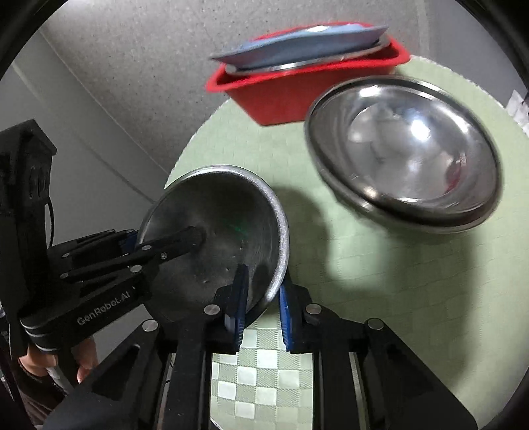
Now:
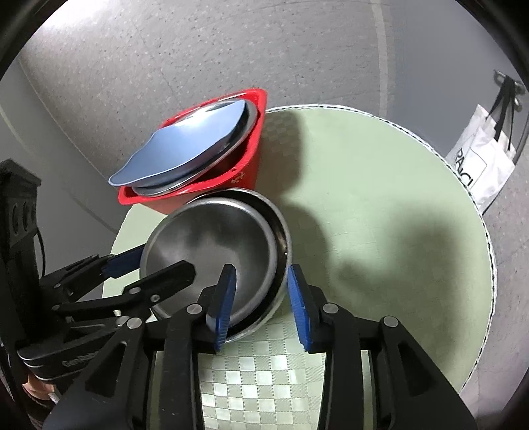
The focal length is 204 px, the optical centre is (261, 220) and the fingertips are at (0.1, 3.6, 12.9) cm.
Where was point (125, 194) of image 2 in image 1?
[217, 81]
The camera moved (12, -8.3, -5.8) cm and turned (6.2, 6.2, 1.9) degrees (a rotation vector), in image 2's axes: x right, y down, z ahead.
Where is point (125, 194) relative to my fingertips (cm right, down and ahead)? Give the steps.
In image 1: (217, 81)
Lens distortion: too large to triangulate
Depth by eye ≈ 24.3 cm
Right of the camera ≈ -19.5 cm
Down from the camera ≈ -3.6 cm
Offset = (right, down, depth) - fingertips = (-19.5, -3.6, 24.3) - (0.1, 3.6, 12.9) = (-19.6, -7.2, 11.4) cm
Would the fingertips close on that exact spot? no
